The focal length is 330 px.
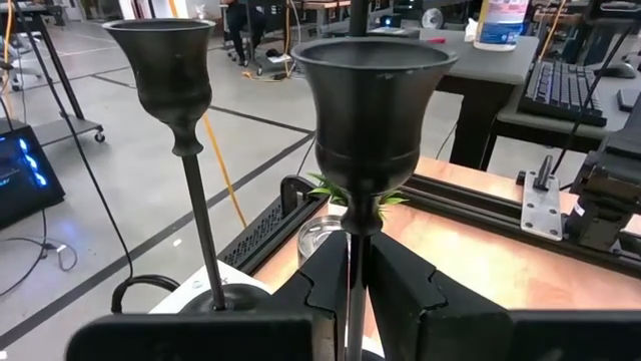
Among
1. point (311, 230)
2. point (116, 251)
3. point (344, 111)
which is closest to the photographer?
point (344, 111)

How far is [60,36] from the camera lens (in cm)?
535.7

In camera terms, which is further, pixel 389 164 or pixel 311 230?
pixel 311 230

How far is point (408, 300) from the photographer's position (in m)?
0.066

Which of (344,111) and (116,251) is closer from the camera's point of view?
(344,111)

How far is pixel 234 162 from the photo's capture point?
234.5cm

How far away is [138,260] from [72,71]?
4165 millimetres

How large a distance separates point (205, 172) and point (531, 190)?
2.063 meters

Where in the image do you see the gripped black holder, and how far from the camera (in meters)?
(370, 110), 0.072 meters

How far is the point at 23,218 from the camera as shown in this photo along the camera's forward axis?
1.814 metres

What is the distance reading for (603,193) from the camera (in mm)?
384

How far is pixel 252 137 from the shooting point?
2.707 metres

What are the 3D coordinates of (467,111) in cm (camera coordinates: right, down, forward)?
(33.6, -16.7, 75.3)

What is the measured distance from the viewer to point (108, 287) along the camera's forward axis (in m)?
1.417

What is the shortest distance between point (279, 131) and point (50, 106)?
2.199 m

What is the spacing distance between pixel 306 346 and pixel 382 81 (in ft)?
0.172

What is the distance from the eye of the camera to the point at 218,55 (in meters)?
5.088

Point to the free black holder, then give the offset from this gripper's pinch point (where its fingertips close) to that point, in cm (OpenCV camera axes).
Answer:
[164,69], offset (-5.8, -5.4, -1.2)

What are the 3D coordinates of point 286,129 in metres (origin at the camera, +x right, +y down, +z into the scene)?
(-0.314, -0.468, 2.833)
